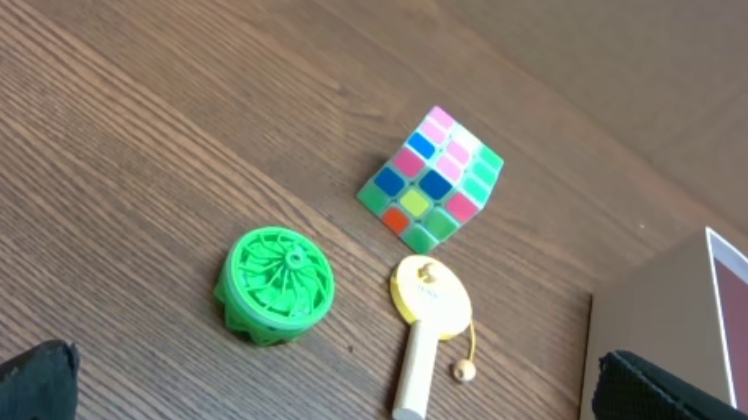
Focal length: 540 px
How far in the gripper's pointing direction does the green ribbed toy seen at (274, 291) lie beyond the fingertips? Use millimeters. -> The green ribbed toy seen at (274, 291): 118 mm.
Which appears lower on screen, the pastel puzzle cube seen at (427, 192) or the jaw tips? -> The jaw tips are lower in the shot.
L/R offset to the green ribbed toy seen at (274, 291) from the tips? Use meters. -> I'd say 0.028 m to the left.
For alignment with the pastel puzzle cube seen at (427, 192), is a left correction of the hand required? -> no
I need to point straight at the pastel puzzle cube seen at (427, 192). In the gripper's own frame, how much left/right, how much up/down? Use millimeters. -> It's 49 mm to the right and 66 mm down.
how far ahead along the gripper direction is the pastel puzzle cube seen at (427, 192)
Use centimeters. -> It's 19.6 cm.
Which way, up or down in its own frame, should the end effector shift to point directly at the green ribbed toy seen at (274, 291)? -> To aim directly at the green ribbed toy seen at (274, 291), the end effector must shift, in its own frame, down.
